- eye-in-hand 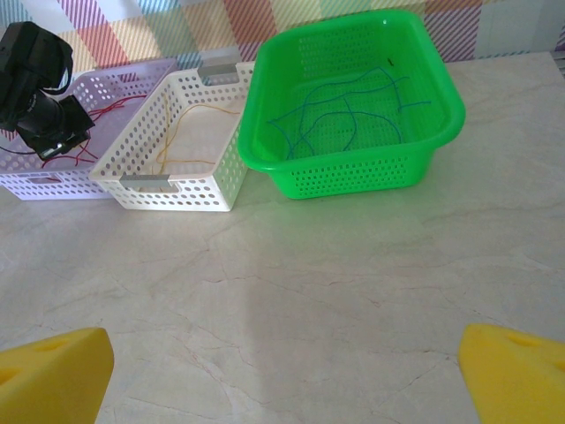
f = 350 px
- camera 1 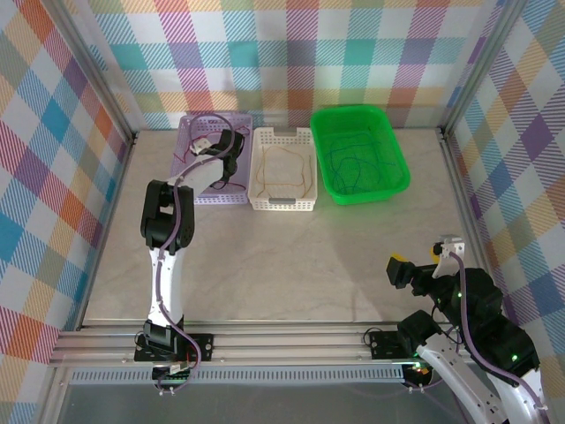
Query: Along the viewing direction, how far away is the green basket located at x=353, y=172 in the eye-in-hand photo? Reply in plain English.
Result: 41.1 cm.
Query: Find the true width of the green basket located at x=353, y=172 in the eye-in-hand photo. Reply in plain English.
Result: About 26.5 cm.
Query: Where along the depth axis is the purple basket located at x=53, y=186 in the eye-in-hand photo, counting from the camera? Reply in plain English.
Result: That's 57.8 cm.
